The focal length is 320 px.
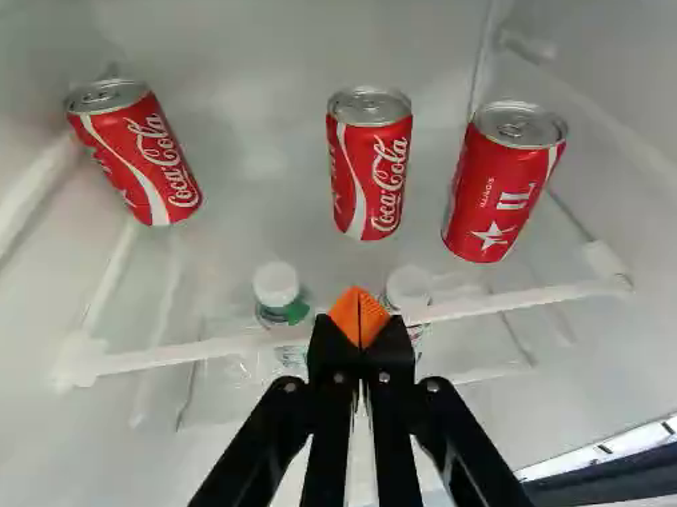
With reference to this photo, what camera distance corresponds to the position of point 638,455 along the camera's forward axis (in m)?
0.24

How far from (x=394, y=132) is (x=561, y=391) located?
1.046ft

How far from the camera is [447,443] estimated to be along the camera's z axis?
4.05 inches

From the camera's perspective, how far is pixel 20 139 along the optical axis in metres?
0.20

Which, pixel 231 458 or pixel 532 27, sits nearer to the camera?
pixel 231 458

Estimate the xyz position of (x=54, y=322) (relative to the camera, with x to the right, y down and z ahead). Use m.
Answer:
(-0.178, 0.043, 0.209)

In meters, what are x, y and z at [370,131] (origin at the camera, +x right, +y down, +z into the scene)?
(0.020, -0.075, 0.196)

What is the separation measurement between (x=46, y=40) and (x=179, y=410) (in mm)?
340

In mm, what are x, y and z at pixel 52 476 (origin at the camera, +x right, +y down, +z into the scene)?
(-169, 133, 194)

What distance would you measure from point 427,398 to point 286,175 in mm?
353

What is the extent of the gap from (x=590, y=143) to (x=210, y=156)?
1.279 feet

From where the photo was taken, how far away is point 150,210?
272 mm

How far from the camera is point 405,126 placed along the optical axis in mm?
200

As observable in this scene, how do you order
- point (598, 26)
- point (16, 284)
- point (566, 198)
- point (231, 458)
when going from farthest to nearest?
point (566, 198)
point (598, 26)
point (16, 284)
point (231, 458)

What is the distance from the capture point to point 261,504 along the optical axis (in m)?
0.10

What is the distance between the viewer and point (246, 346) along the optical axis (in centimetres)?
21.6

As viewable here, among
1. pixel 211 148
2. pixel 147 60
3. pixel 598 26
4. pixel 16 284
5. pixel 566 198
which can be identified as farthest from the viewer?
pixel 211 148

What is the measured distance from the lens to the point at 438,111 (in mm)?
386

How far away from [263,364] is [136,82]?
30.0cm

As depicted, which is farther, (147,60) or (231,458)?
(147,60)

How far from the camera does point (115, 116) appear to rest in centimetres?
21.8

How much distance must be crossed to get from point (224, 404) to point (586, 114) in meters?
0.45
